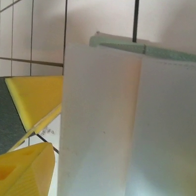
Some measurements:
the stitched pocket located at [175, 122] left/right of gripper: Right.
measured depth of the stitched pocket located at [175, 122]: 7 cm.
